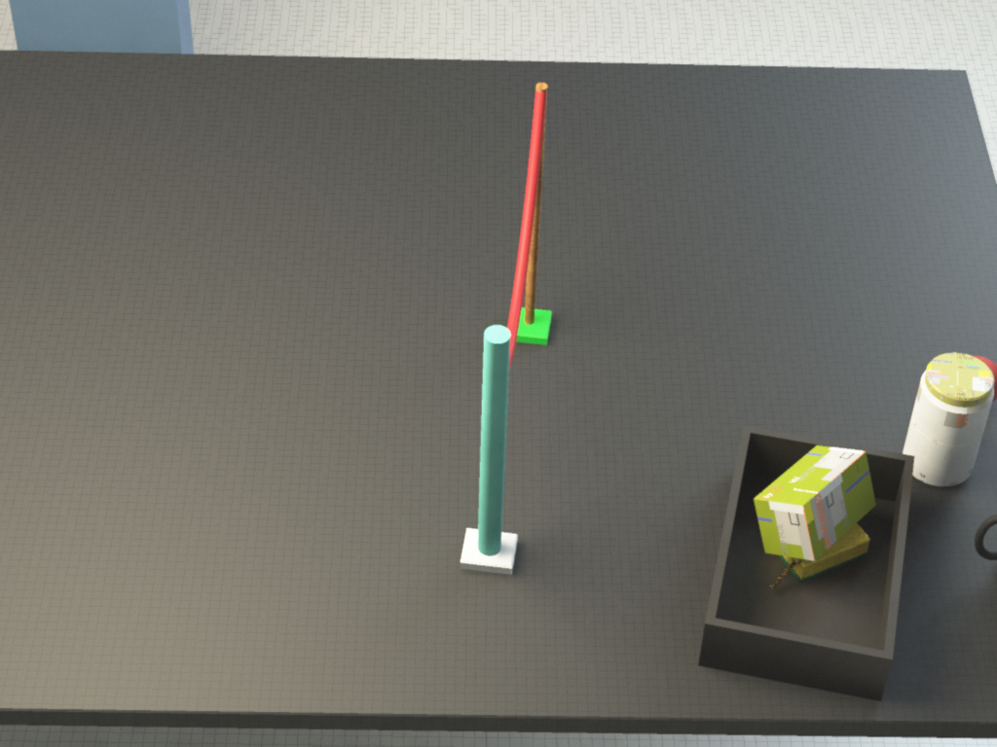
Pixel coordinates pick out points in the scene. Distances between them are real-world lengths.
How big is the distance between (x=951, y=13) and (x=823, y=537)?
2.40 meters

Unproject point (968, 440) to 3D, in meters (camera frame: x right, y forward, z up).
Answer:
(0.545, 2.365, -0.077)

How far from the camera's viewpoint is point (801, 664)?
2.19m

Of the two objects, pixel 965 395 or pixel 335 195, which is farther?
pixel 335 195

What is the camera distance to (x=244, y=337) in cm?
257.3

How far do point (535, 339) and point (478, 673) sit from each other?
0.52 metres

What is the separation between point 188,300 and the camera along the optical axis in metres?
2.62

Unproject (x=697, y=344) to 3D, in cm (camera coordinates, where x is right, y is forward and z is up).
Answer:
(25.2, 258.5, 3.6)

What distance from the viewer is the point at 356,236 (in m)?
2.71

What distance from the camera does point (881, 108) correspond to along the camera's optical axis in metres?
2.94

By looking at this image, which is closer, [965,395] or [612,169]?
[965,395]

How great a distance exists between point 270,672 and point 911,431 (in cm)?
80.2

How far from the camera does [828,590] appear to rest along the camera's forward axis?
90.77 inches

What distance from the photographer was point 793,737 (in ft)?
9.98

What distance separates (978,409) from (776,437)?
23.1cm

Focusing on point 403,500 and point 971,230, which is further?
point 971,230

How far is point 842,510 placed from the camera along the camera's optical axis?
228.3cm
